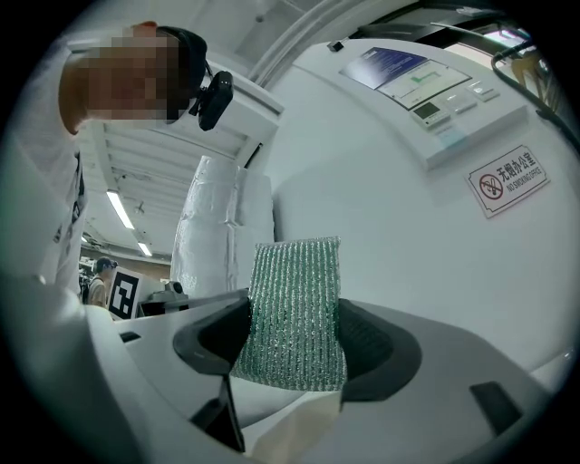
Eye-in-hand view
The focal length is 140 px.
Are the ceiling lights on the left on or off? The ceiling lights on the left are on.
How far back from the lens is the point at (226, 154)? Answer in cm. 143.7 cm
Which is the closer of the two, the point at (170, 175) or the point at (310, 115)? The point at (310, 115)
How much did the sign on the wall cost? Can't tell from the photo.
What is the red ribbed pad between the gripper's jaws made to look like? The ribbed pad is green rather than red, and it has a shiny, glittery look.
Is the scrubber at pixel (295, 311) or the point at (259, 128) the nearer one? The scrubber at pixel (295, 311)
